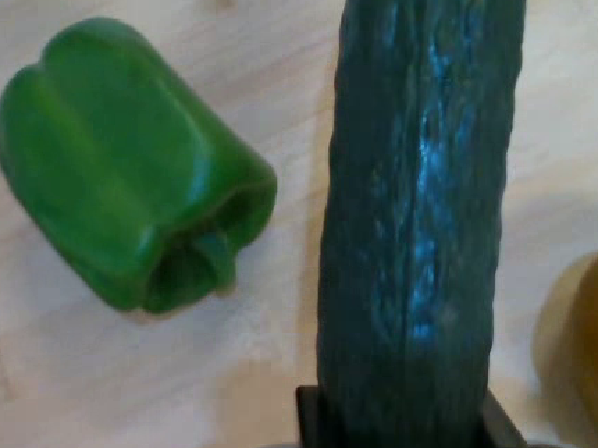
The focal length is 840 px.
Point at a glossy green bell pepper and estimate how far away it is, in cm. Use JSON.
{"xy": [135, 184], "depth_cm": 24.3}
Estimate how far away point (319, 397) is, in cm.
16.8
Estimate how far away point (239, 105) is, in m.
0.290
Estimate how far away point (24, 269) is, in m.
0.304
